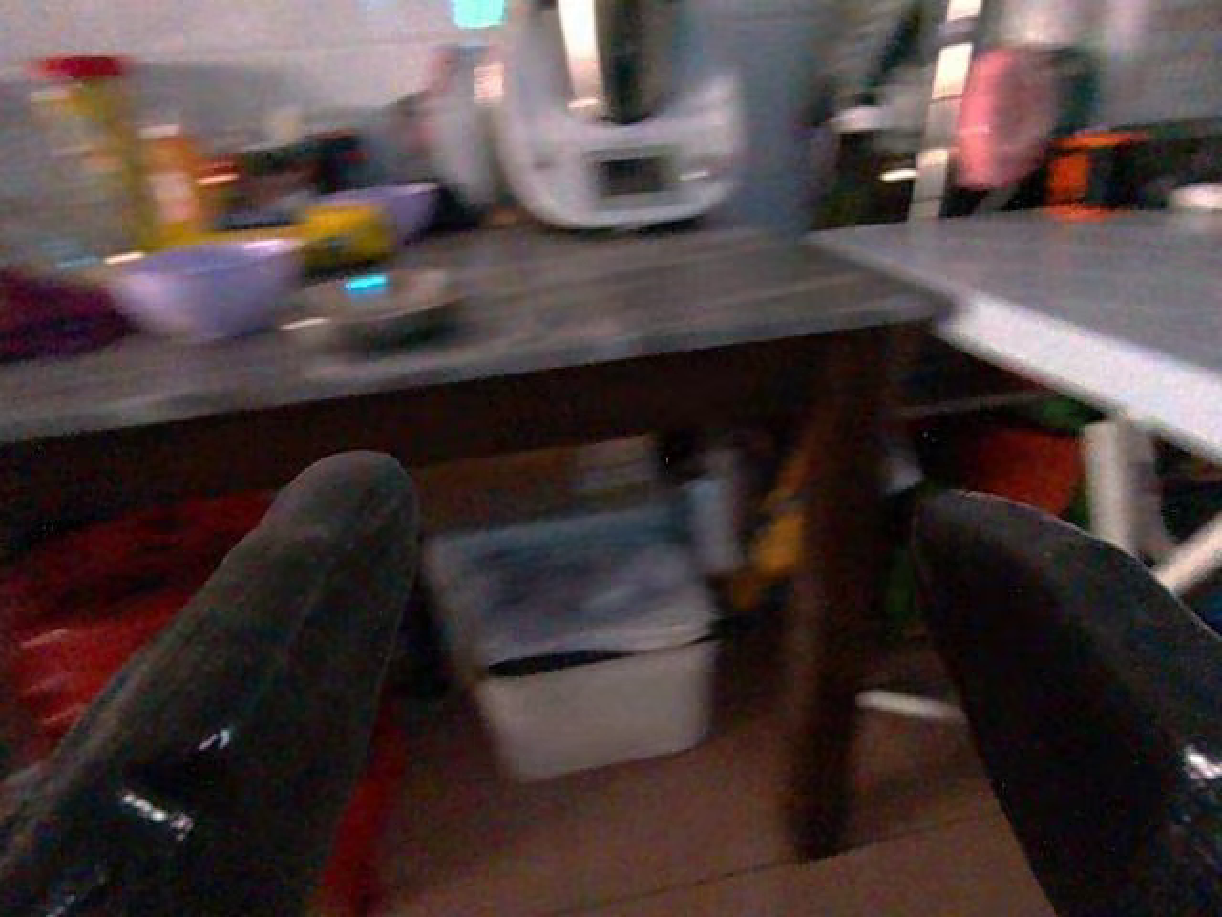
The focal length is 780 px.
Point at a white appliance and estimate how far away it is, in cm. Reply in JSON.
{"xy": [617, 119], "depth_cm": 91.4}
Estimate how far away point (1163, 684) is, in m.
0.061
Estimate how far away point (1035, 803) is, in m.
0.075
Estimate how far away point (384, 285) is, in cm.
66.6
